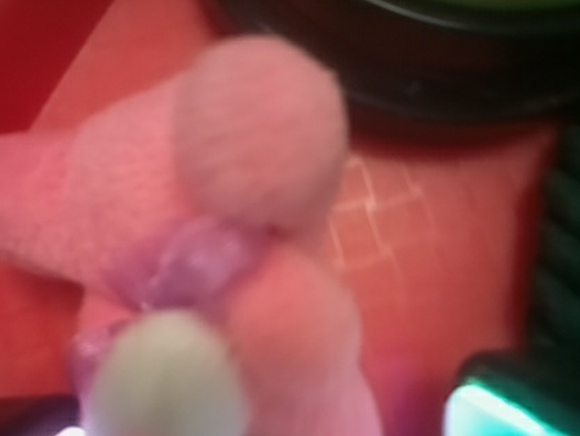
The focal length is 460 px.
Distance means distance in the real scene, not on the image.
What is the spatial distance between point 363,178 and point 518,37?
0.031 meters

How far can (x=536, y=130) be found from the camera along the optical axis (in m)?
0.084

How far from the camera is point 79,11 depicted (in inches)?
3.19

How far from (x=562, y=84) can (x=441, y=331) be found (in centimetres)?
4.5

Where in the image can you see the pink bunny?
(219, 378)

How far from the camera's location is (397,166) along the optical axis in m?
0.081

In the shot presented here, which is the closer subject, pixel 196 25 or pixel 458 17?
pixel 458 17

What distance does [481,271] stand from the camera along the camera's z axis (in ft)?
0.255

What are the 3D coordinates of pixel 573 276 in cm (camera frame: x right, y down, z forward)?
(4.5, 0.9, 7.0)

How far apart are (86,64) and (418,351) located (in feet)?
0.255

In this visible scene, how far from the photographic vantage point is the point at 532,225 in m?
0.080

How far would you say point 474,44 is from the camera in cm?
6.7

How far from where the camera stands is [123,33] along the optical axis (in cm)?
8.5

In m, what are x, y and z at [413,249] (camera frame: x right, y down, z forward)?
(0.021, 0.005, 0.078)

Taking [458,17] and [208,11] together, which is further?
[208,11]

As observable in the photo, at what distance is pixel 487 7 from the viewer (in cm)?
6.4
